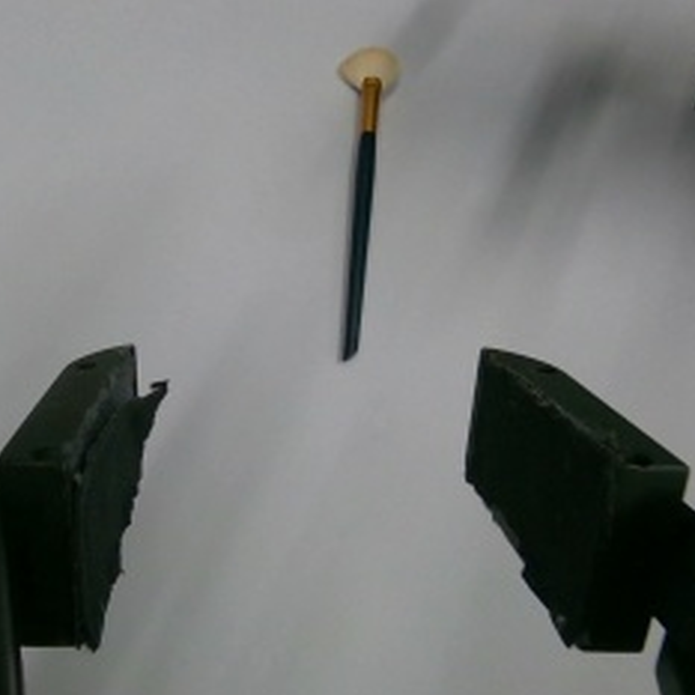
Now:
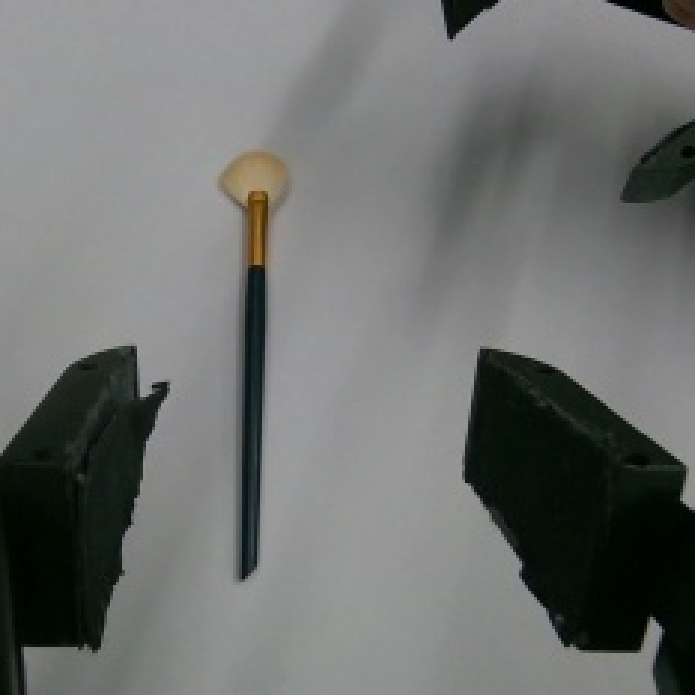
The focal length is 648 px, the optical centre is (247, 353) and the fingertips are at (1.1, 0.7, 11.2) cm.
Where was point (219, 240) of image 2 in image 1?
[333, 122]
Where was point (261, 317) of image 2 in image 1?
[370, 176]
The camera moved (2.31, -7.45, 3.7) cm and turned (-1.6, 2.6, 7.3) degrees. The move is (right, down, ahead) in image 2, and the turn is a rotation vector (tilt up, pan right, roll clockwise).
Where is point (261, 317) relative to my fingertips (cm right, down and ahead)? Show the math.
Match in image 1: (370, 176)
Lens distortion: small
Corrected for the turn = (370, 176) rotated by (1.6, -2.6, -7.3) degrees = (316, 145)
Parallax in y = 145 − 317 = -172 px
Pixels from centre = 145 − 353 = -208 px
Depth = (focal length × move down − pixels from centre × move ahead) ÷ parallax = (648 × (-7.45) − (-208) × 3.7) ÷ (-172) = (-4827.6 − (-769.6)) ÷ (-172) = -4058 ÷ (-172) = 23.6 cm
Right of the camera = (x − centre x) × depth ÷ focal length = (261 − 247) × 23.6 ÷ 648 = 0.5 cm
Down from the camera = (y − centre y) × depth ÷ focal length = (317 − 353) × 23.6 ÷ 648 = -1.3 cm
From the fingertips = (right, down, depth) − fingertips = (0.5, -1.3, 23.6) − (1.1, 0.7, 11.2) = (-0.6, -2.0, 12.4) cm
Would the fingertips close on that exact spot? no
